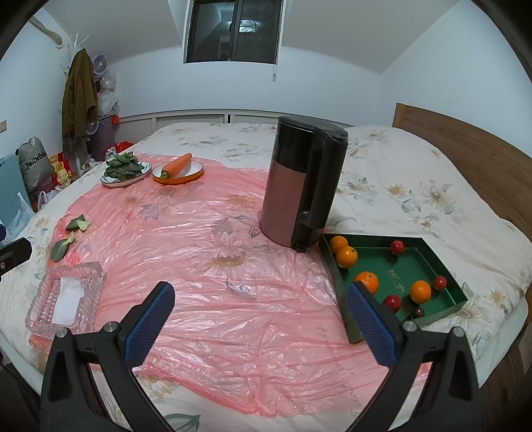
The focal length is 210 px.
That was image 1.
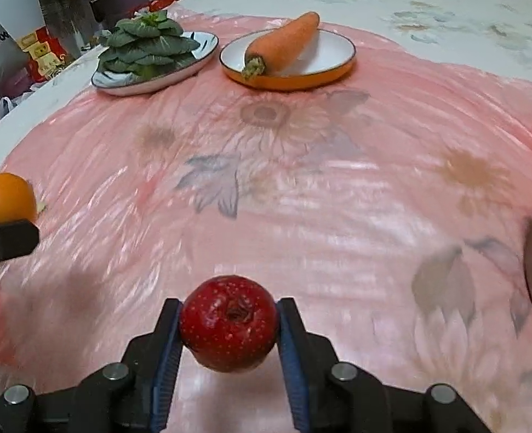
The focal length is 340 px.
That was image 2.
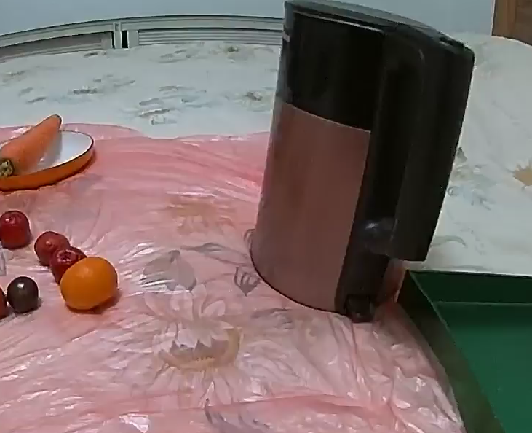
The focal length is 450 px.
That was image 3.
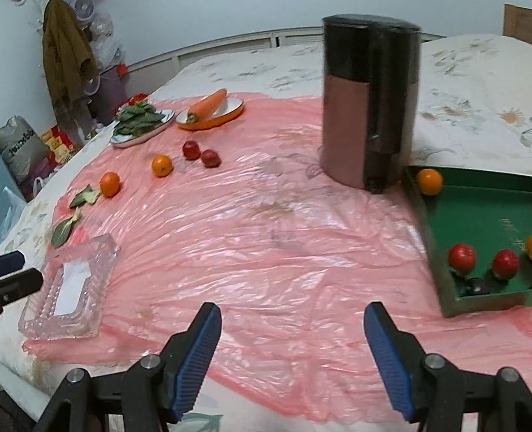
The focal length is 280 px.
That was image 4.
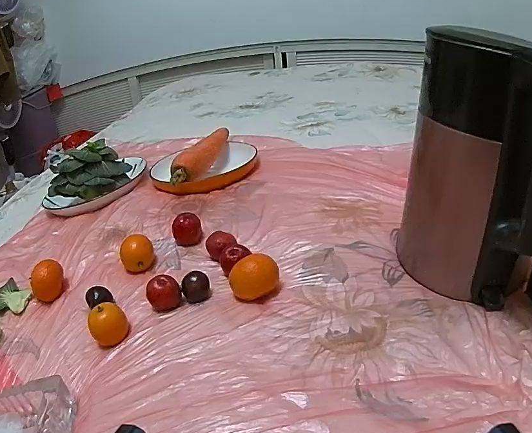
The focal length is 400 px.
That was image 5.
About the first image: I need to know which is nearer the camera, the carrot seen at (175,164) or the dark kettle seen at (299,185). The dark kettle.
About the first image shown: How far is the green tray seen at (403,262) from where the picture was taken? The camera is 0.369 m from the green tray seen at (403,262).
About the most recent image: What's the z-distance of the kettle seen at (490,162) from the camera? Close to 0.273 m.
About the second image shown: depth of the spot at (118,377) Roughly 0.071 m.
